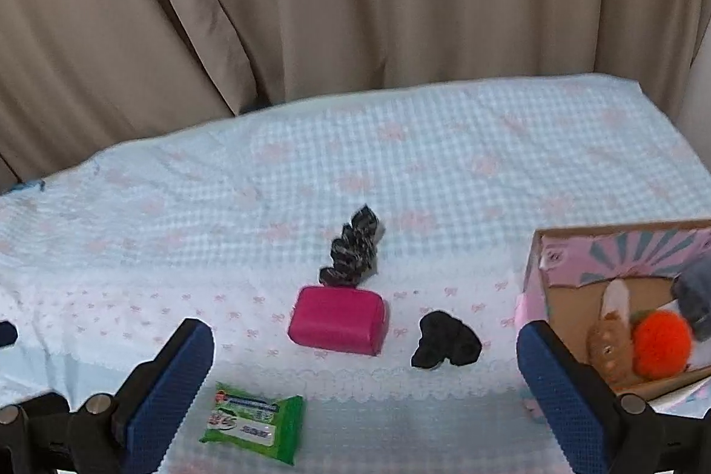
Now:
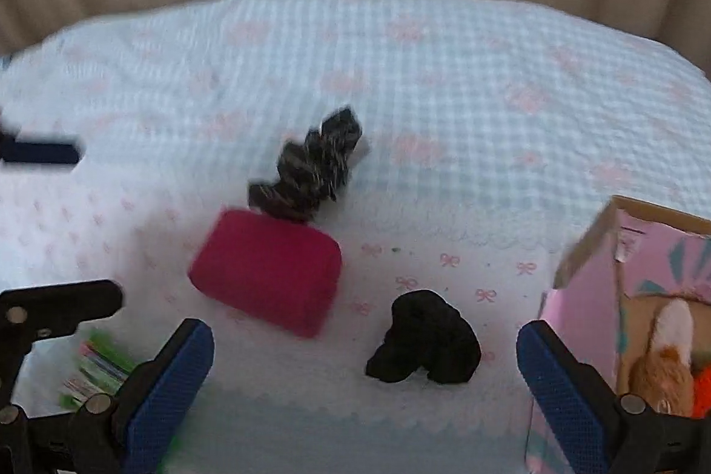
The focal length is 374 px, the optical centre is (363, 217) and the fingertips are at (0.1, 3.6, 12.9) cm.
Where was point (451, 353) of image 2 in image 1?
[461, 346]
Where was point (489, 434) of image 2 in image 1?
[497, 392]
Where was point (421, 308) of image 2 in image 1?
[436, 321]
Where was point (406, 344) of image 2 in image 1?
[431, 344]
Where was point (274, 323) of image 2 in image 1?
[349, 352]
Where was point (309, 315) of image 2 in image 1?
[372, 343]
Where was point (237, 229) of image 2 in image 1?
[313, 299]
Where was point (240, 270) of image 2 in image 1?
[321, 325]
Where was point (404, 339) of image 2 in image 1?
[429, 341]
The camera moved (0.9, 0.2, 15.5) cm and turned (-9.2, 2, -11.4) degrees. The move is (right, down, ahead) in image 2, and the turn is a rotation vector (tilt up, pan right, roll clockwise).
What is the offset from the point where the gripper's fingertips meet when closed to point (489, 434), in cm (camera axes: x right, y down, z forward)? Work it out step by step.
In image 1: (497, 392)
Lens distortion: large, but it mostly cancels out here
Without the rotation = (497, 392) rotated by (9.2, -2, 11.4) degrees = (446, 342)
Shift in y = 342 - 434 = -92 px
Pixels from centre = 342 - 217 = 125 px
Depth = (focal length * move down - pixels from centre * move ahead) / shift = (374 * 0.2 - 125 * 15.5) / (-92) = (74.8 - 1937.5) / (-92) = -1862.7 / (-92) = 20.2 cm
Right of the camera ~ 8.2 cm
Down from the camera ~ 14.0 cm
Offset = (right, down, depth) - fingertips = (8.2, 14.0, 20.2) - (0.1, 3.6, 12.9) = (8.1, 10.4, 7.3) cm
Between the fingers? no
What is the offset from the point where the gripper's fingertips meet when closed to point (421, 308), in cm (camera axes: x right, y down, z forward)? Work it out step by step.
In image 1: (436, 321)
Lens distortion: too large to triangulate
Estimated depth ~ 21.7 cm
Right of the camera ~ 3.5 cm
Down from the camera ~ 5.4 cm
Offset = (right, down, depth) - fingertips = (3.5, 5.4, 21.7) - (0.1, 3.6, 12.9) = (3.4, 1.8, 8.8) cm
Between the fingers? no
